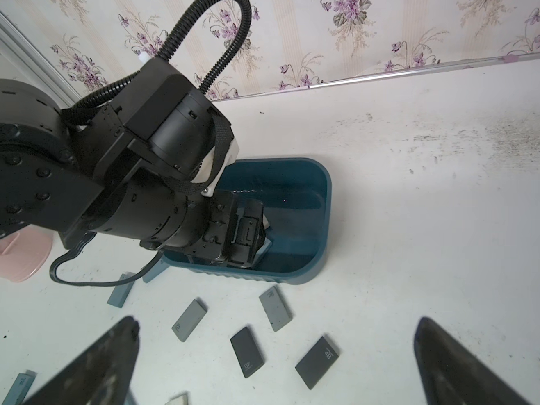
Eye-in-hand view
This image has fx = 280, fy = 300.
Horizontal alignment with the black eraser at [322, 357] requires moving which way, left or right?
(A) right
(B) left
(A)
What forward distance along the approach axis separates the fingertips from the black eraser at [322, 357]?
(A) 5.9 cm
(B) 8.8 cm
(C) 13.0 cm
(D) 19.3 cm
(C)
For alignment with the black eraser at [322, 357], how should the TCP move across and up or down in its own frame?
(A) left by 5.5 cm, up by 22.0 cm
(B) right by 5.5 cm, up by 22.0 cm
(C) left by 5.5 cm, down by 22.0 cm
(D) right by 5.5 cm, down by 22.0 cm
(D)
